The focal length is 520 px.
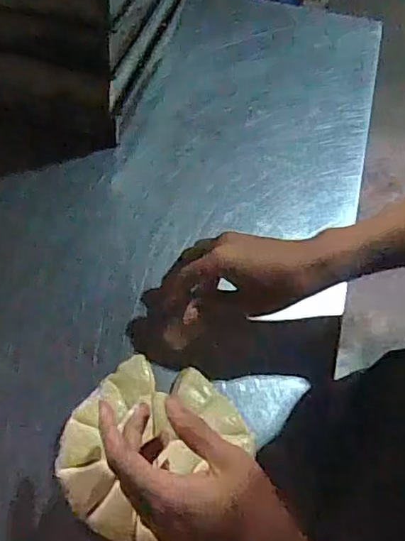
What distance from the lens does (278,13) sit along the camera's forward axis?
82.7 centimetres

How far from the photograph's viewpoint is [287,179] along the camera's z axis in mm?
662

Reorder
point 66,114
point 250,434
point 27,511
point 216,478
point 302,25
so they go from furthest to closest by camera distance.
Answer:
point 302,25
point 66,114
point 250,434
point 27,511
point 216,478

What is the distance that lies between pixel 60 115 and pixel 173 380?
1.165 feet

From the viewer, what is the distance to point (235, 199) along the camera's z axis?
24.96 inches

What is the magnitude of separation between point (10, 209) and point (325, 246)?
351mm

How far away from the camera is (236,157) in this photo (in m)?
0.67

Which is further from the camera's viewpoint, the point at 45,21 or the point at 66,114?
the point at 66,114

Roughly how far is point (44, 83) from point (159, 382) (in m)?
0.37

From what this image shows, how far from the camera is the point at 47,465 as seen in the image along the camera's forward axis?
466mm

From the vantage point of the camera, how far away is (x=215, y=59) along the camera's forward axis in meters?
0.75

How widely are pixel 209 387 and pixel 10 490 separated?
7.78 inches

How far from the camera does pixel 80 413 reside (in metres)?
0.48

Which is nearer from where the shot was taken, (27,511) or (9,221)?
(27,511)

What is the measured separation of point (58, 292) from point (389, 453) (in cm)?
33.6

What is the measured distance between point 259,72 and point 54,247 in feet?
1.34

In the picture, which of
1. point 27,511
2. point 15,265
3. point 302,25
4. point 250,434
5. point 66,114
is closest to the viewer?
point 27,511

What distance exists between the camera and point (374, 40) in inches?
31.42

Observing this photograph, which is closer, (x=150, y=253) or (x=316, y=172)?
(x=150, y=253)

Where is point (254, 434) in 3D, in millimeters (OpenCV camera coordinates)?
(41, 141, 498)

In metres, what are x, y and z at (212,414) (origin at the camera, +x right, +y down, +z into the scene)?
(0.005, 0.126, 0.499)

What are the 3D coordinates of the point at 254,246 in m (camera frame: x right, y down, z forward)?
(0.043, -0.024, 0.476)

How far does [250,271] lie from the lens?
1.525 ft
